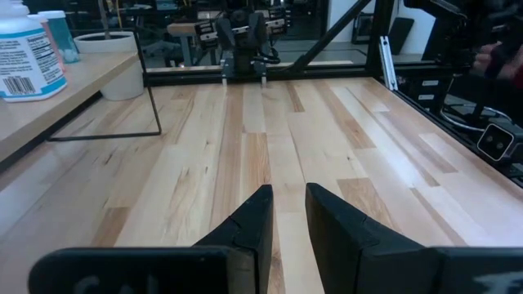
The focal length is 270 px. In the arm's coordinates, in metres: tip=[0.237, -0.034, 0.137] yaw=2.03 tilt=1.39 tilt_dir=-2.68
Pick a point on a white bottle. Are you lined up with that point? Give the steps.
White bottle: pixel (33, 81)
Where the gripper would land if lowered straight down: below the image
Gap right in the image ~ -0.214 m
Gap up in the image ~ 0.146 m
Image right, in the arm's axes = (cos(yaw), sin(yaw)) = (cos(2.03), sin(2.03)) = (-0.443, 0.896)
Image up, in the arm's axes = (-sin(yaw), cos(yaw)) = (-0.896, -0.443)
Move = gap right * image right + gap up * image up = -0.214 * (-0.443, 0.896) + 0.146 * (-0.896, -0.443) = (-0.036, -0.256) m
Goal = tip + move = (0.237, -0.034) + (-0.036, -0.256) = (0.201, -0.290) m
Length of the move = sqrt((-0.036)**2 + (-0.256)**2) = 0.259 m
Lined up (within 0.02 m)? 0.259 >= 0.02, so no
